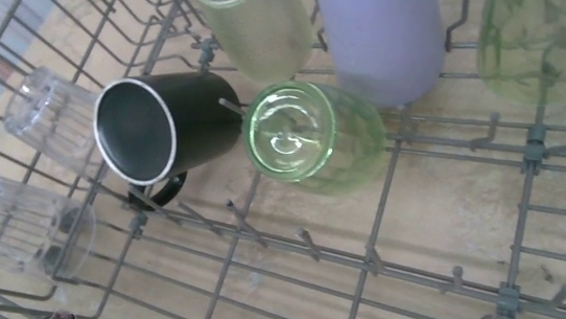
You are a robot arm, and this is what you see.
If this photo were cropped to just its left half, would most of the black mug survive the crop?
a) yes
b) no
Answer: a) yes
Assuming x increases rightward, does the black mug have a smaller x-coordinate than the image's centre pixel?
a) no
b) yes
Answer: b) yes
